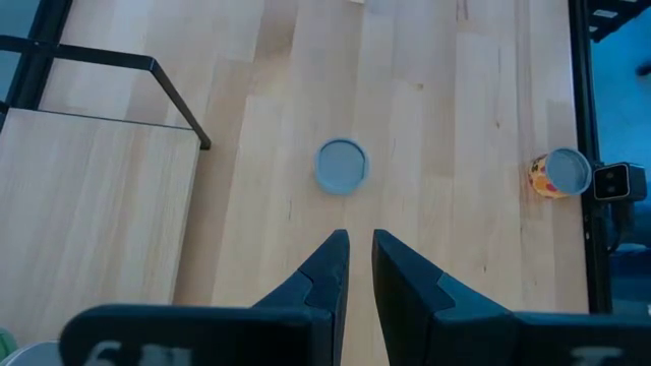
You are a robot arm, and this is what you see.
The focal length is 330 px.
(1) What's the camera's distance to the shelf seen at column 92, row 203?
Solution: Approximately 33.5 centimetres
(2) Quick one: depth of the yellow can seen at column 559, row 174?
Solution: Approximately 42.5 centimetres
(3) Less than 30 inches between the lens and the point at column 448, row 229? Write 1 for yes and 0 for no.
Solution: 1
